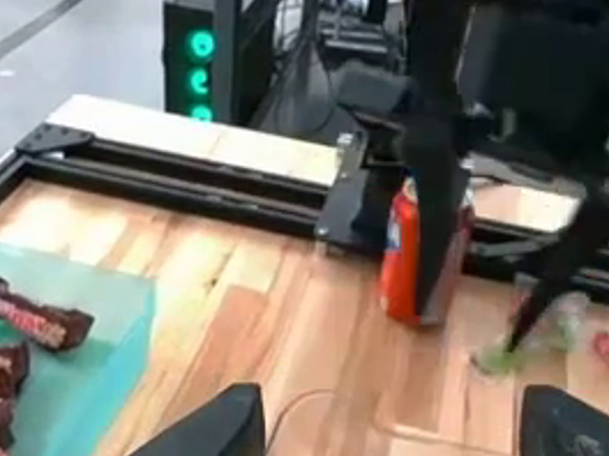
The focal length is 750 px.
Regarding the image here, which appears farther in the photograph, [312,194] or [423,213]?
[312,194]

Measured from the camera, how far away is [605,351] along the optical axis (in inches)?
24.95

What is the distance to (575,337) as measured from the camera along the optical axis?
641mm

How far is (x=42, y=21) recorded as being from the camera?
11.013 feet

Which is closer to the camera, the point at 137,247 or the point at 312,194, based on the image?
the point at 137,247

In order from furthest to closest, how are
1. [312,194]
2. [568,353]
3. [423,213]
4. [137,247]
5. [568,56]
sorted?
1. [312,194]
2. [137,247]
3. [568,353]
4. [423,213]
5. [568,56]

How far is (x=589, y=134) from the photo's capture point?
29.1 cm

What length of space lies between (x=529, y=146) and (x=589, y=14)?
5.5cm

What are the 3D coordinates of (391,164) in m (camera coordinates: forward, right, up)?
(0.665, 0.077, 0.055)

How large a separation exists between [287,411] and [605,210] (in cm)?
31.8

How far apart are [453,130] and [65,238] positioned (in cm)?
46.7

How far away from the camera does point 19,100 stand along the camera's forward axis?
108.57 inches

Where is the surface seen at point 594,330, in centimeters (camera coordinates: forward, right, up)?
(65.6, 26.0, -9.2)

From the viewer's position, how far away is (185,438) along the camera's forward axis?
0.082 metres

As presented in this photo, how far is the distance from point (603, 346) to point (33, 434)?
1.537 feet

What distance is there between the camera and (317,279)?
683 mm

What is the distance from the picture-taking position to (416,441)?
0.539 m

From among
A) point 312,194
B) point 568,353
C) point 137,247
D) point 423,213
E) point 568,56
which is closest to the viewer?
point 568,56

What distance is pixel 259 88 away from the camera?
7.786 feet

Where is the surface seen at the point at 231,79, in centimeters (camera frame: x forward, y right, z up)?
(199.8, -18.7, 38.3)

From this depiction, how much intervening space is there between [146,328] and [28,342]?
103mm

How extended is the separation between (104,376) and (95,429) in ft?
0.125
